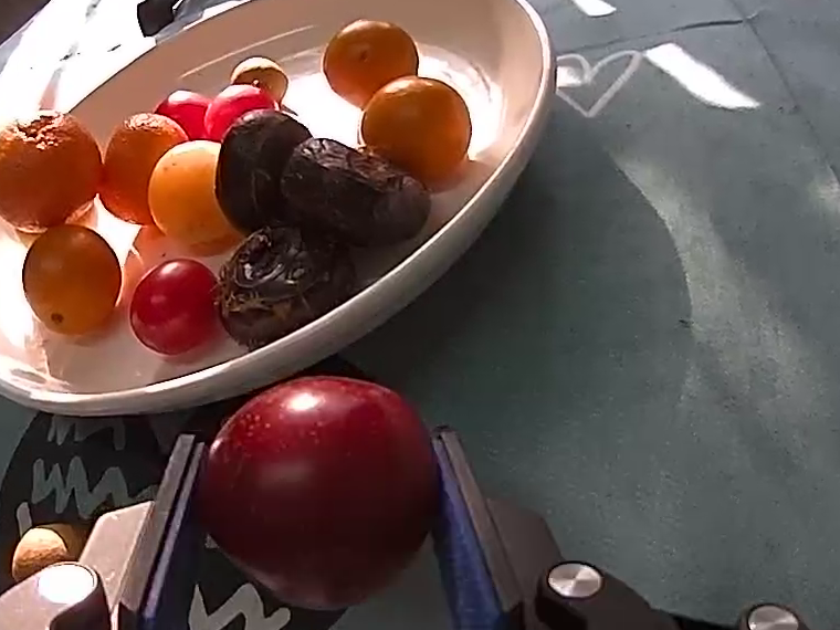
### Point to a light blue printed cloth.
(829, 445)

### Find a dark red plum and give the pixel.
(321, 487)

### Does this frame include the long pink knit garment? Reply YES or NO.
NO

